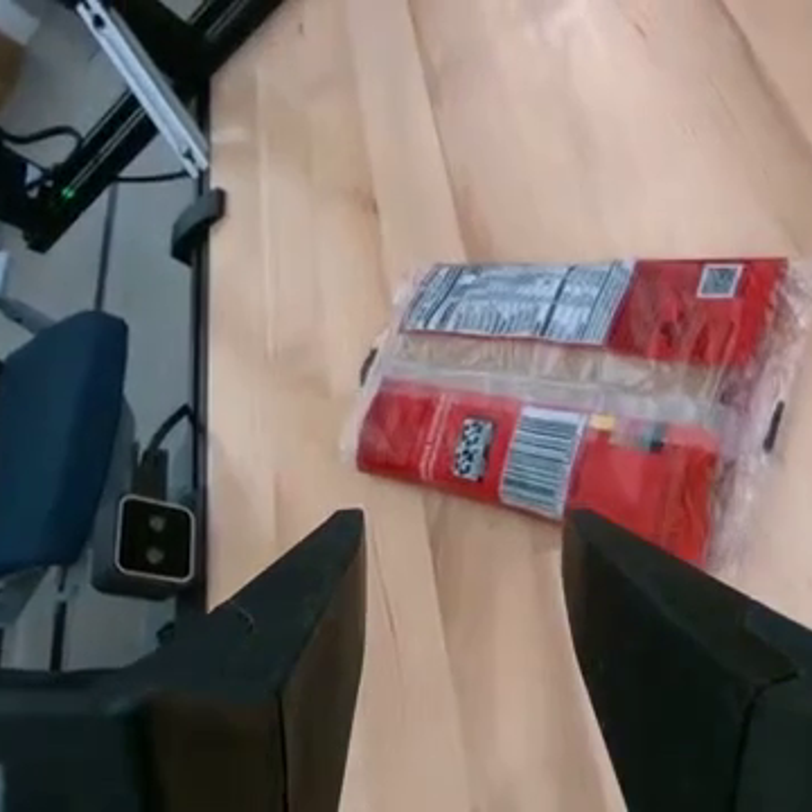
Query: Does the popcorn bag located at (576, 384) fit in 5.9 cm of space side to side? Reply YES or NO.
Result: NO
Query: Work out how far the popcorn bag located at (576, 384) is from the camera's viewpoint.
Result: 25.7 cm
